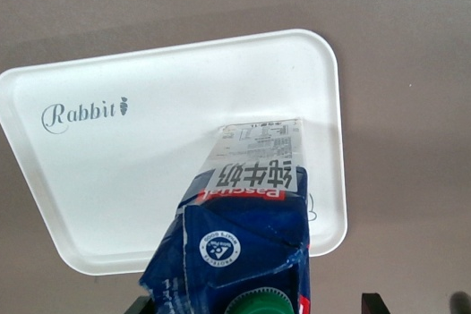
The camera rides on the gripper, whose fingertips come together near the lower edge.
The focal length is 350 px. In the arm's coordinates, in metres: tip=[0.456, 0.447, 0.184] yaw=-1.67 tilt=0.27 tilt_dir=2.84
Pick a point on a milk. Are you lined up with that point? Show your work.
Milk: at (240, 267)
Going straight down, the gripper lands at: (259, 300)
Error right in the picture ≈ -0.006 m
Error up in the picture ≈ 0.027 m
Picture right, in the arm's axes = (cos(yaw), sin(yaw)) = (cos(-1.67), sin(-1.67)) = (-0.099, -0.995)
Picture up, in the arm's axes = (-sin(yaw), cos(yaw)) = (0.995, -0.099)
Move = error right × picture right + error up × picture up = -0.006 × (-0.099, -0.995) + 0.027 × (0.995, -0.099) = (0.027, 0.003) m
Target = tip + move = (0.456, 0.447) + (0.027, 0.003) = (0.483, 0.450) m
Distance to move = √(0.027² + 0.003²) = 0.027 m
Lined up (within 0.02 m)? 0.027 ≥ 0.02, so no
